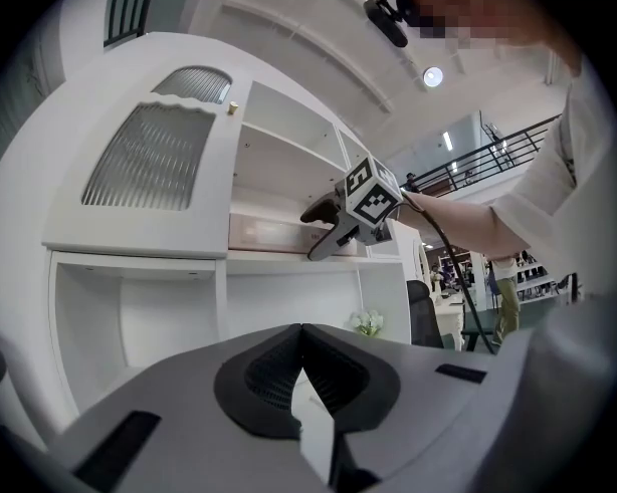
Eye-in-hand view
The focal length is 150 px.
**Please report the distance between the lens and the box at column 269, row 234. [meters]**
roughly 0.244 m

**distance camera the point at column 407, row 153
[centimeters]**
roughly 414.3 cm

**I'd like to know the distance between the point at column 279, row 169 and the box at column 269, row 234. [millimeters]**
roughly 296 mm

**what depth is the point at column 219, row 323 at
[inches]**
roughly 6.6 in

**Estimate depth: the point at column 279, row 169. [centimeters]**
roughly 43.8 cm

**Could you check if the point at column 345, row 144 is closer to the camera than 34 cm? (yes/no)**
no

